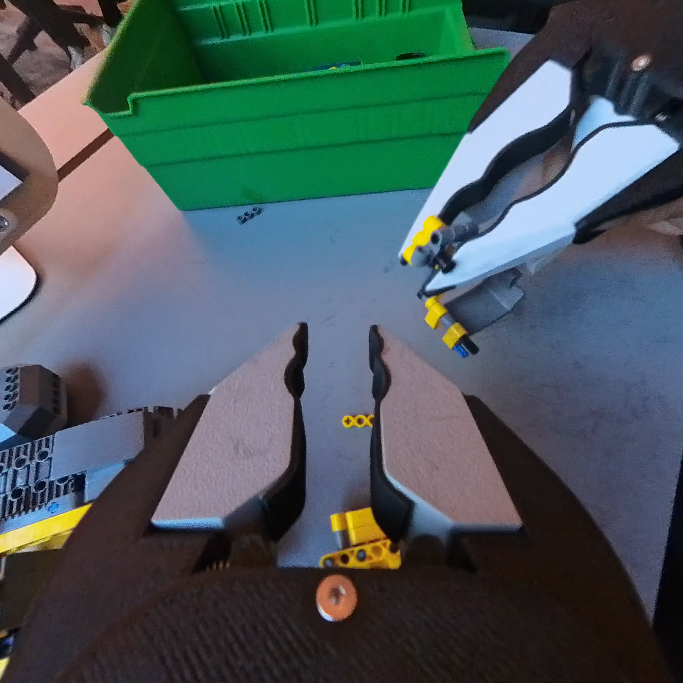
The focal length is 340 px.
Input: Quick one: depth of the point at column 373, row 167? Reply in plain English.
Output: I'd say 294mm.
Input: How much distance separates the camera from the point at column 657, row 459? Reply in plain English.
Output: I'd say 191mm.
Input: Looking at this photo, what's the depth of the point at column 281, row 357? Reply in plain English.
Output: 109mm, roughly.
Input: How much distance separates the camera from the point at column 219, row 506? Reply in plain English.
Output: 64mm.
Input: Find the depth of the point at column 98, row 375. Reply in plain English.
Output: Maybe 256mm.
Input: Tell me whether the point at column 22, row 191 is closer to the camera than the point at column 98, row 467. (yes/no)
Output: No.
Input: Not the pixel distance, the real one: how far is the point at column 98, row 467 from the point at column 98, row 375? Reply in plain English.
Output: I get 124mm.
